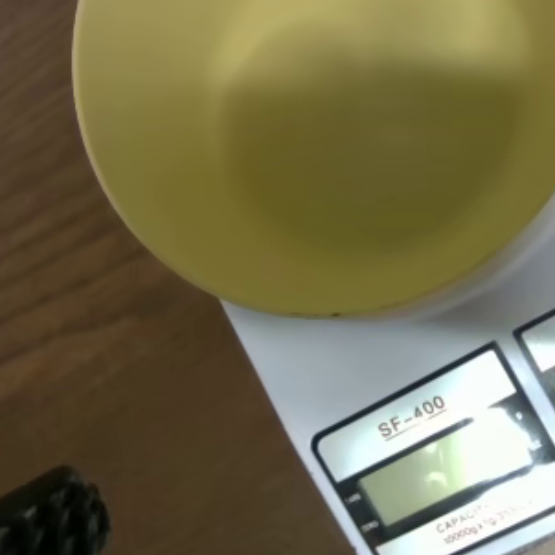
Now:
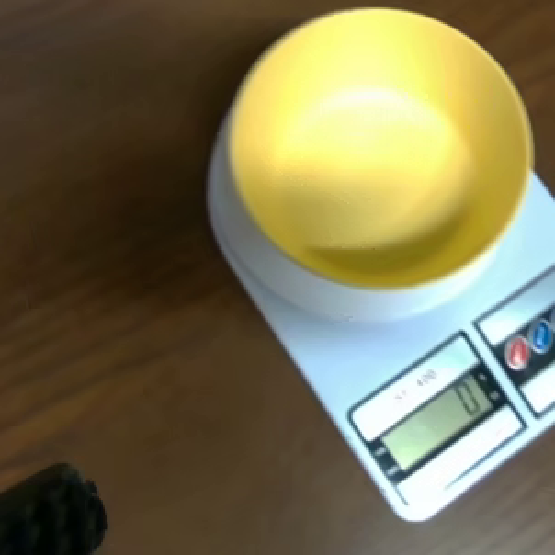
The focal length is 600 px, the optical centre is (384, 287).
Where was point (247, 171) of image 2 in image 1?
[118, 95]
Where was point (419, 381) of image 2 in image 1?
[419, 410]
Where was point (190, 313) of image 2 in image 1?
[147, 269]
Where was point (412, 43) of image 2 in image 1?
out of view
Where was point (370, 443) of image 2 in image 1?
[340, 485]
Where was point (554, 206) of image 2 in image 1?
out of view
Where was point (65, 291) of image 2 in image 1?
[14, 230]
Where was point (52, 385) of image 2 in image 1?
[2, 342]
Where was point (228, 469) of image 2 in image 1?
[183, 472]
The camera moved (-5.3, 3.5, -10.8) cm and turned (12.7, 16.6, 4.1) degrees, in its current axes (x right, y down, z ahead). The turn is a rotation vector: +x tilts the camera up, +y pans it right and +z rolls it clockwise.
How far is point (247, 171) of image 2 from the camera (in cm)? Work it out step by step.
In image 1: (118, 95)
Lens distortion: small
Without the rotation = (118, 95) rotated by (-12.7, -16.6, -4.1) degrees = (-120, 240)
Shift in x = -120 - 247 = -367 px
Pixels from centre = -120 - 384 = -504 px
Depth = (focal length × move right - pixels from centre × move ahead) / shift = (600 × (-5.3) - (-504) × (-10.8)) / (-367) = (-3180 - 5443.2) / (-367) = -8623.2 / (-367) = 23.5 cm
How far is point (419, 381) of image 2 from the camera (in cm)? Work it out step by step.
In image 1: (419, 410)
Lens distortion: small
Without the rotation = (419, 410) rotated by (-12.7, -16.6, -4.1) degrees = (253, 567)
Shift in y = 567 - 381 = 186 px
Pixels from centre = 567 - 287 = 280 px
Depth = (focal length × move down - pixels from centre × move ahead) / shift = (600 × 3.5 - 280 × (-10.8)) / 186 = (2100 - (-3024)) / 186 = 5124 / 186 = 27.5 cm
